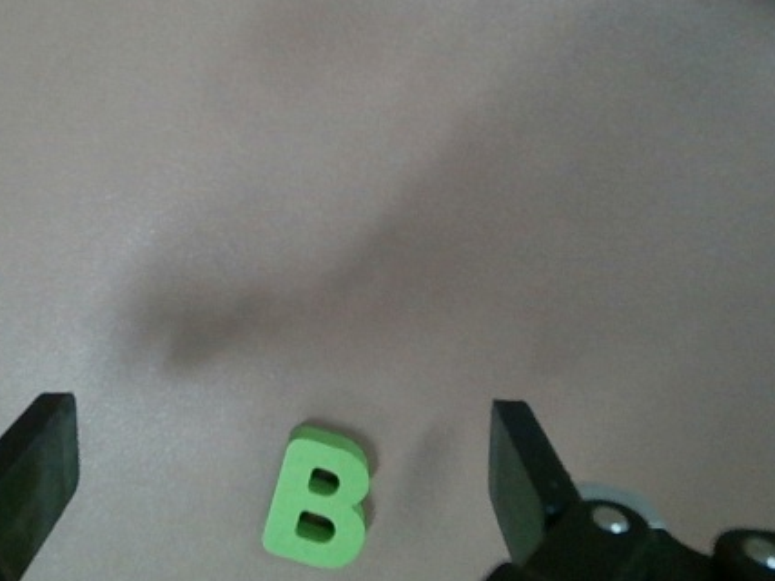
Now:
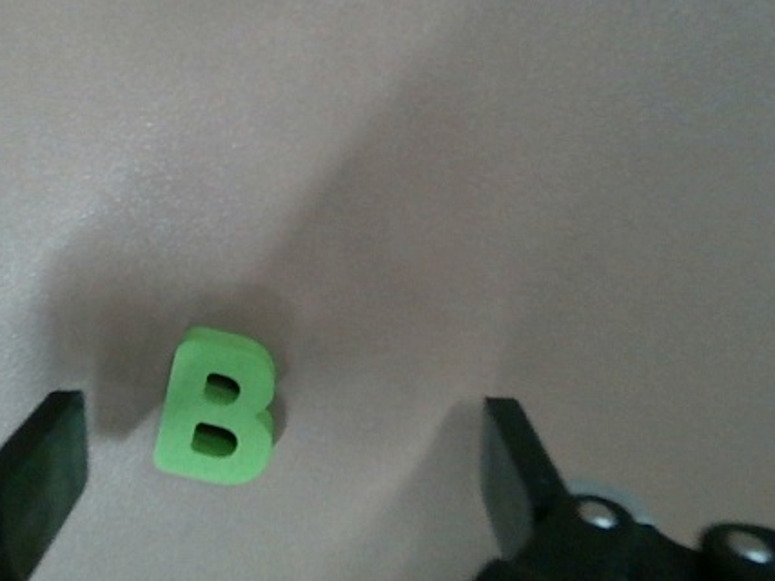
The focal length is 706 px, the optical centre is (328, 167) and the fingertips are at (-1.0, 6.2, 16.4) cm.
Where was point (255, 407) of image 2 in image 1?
[351, 499]
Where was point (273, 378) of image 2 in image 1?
[367, 474]
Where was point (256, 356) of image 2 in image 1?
[354, 455]
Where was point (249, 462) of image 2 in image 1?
[345, 548]
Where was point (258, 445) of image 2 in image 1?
[353, 533]
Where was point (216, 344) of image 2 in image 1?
[321, 442]
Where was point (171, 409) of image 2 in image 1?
[279, 498]
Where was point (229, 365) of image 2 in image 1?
[331, 461]
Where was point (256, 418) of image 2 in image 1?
[352, 509]
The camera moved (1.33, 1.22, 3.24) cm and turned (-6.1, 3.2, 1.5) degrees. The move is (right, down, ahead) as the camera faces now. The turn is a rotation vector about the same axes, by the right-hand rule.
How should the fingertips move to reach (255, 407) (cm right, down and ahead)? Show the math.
In image 1: (351, 499)
Lens distortion: small
With the camera's turn undone = (351, 499) rotated by (6.1, -3.2, -1.5) degrees = (319, 411)
Disparity in x = 319 - 255 = 64 px
Pixels from centre = 319 - 328 = -9 px
Depth = (focal length * move right - pixels from centre * move ahead) / disparity = (706 * 1.33 - (-9) * 3.24) / 64 = (938.98 - (-29.16)) / 64 = 968.14 / 64 = 15.1 cm
Right of the camera = (x - centre x) * depth / focal length = (255 - 328) * 15.1 / 706 = -1.6 cm
Down from the camera = (y - centre y) * depth / focal length = (407 - 167) * 15.1 / 706 = 5.1 cm
From the fingertips = (right, down, depth) - fingertips = (-1.6, 5.1, 15.1) - (-1.0, 6.2, 16.4) = (-0.6, -1.1, -1.3) cm
If I closed now, would that point be between the fingertips? maybe
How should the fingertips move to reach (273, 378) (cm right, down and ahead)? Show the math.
In image 1: (367, 474)
Lens distortion: small
With the camera's turn undone = (367, 474) rotated by (6.1, -3.2, -1.5) degrees = (333, 387)
Disparity in x = 333 - 273 = 60 px
Pixels from centre = 333 - 328 = 5 px
Depth = (focal length * move right - pixels from centre * move ahead) / disparity = (706 * 1.33 - 5 * 3.24) / 60 = (938.98 - 16.2) / 60 = 922.78 / 60 = 15.4 cm
Right of the camera = (x - centre x) * depth / focal length = (273 - 328) * 15.4 / 706 = -1.2 cm
Down from the camera = (y - centre y) * depth / focal length = (378 - 167) * 15.4 / 706 = 4.6 cm
From the fingertips = (right, down, depth) - fingertips = (-1.2, 4.6, 15.4) - (-1.0, 6.2, 16.4) = (-0.2, -1.6, -1.0) cm
If I closed now, would that point be between the fingertips? maybe
